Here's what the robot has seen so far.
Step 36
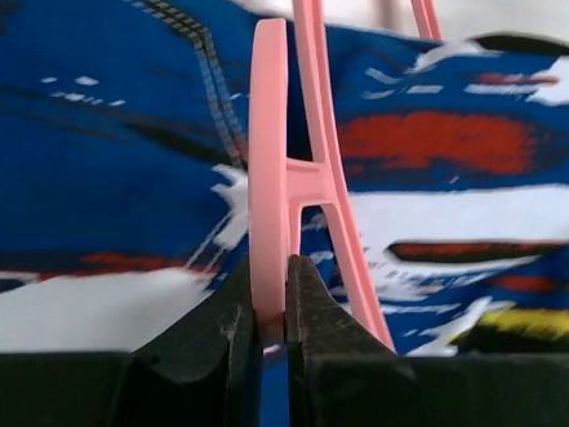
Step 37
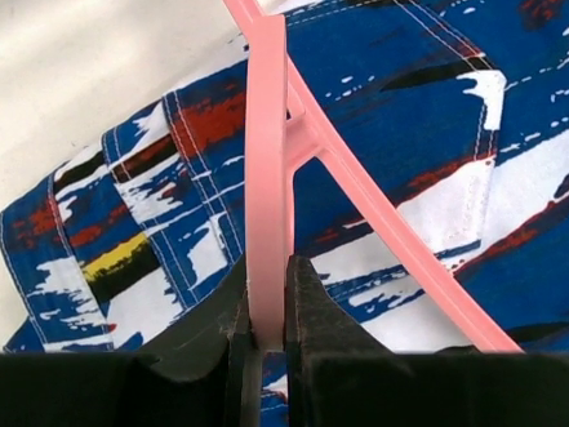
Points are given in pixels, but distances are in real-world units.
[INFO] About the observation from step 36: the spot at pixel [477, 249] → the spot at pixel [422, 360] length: 22 centimetres.
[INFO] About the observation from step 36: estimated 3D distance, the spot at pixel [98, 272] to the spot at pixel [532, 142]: 20 centimetres.
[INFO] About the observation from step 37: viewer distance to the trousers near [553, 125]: 26 centimetres.
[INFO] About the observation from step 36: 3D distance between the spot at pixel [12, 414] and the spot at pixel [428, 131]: 22 centimetres.
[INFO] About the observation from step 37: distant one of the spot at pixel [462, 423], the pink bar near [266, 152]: The pink bar near [266, 152].
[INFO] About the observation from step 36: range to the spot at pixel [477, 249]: 23 centimetres.
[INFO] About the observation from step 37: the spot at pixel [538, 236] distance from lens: 25 centimetres.
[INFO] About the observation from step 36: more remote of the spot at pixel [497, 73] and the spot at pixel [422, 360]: The spot at pixel [497, 73].
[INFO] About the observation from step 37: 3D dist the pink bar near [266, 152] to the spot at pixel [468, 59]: 20 centimetres.
